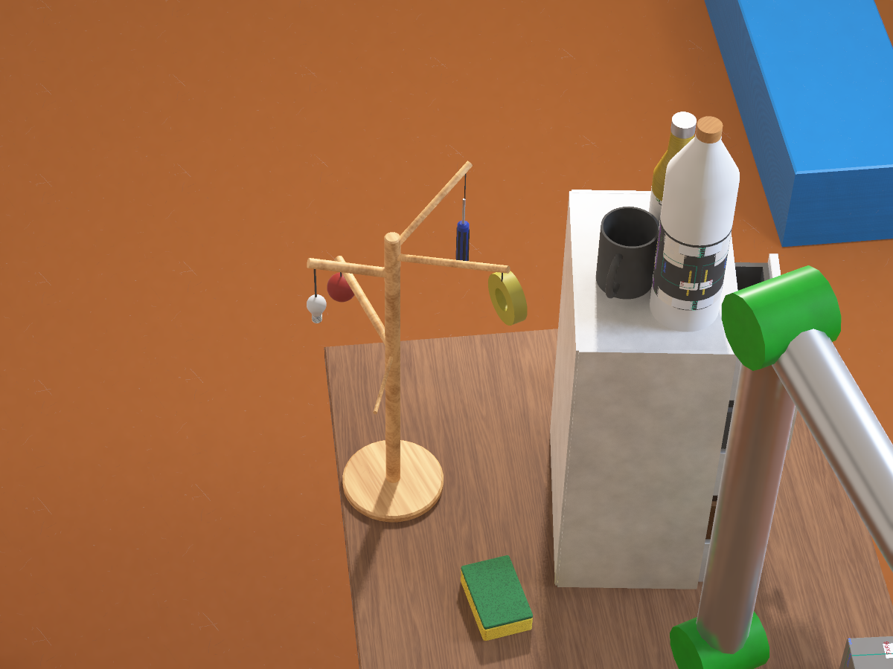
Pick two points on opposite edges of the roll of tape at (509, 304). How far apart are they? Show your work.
True span ≈ 6.7 cm
Edge pixels: (499, 273), (516, 322)
Span in pixels = √((516 - 499)² + (322 - 273)²) = 52 px
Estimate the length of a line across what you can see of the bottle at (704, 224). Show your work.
True span ≈ 8.6 cm
Edge pixels: (660, 219), (731, 228)
Span in pixels = √((731 - 660)² + (228 - 219)²) = 72 px
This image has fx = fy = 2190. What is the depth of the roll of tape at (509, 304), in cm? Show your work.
Depth = focal length · true span / span in pixels = 2190 · 6.7 / 52 = 282.2 cm
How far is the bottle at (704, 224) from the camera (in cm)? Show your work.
Depth = focal length · true span / span in pixels = 2190 · 8.6 / 72 = 261.6 cm
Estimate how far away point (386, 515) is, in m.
3.16
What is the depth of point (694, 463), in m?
2.89
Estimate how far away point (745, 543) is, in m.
2.60
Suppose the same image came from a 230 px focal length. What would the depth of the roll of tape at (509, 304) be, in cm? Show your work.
Depth = focal length · true span / span in pixels = 230 · 6.7 / 52 = 29.6 cm
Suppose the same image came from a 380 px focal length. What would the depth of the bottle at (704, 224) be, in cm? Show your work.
Depth = focal length · true span / span in pixels = 380 · 8.6 / 72 = 45.4 cm
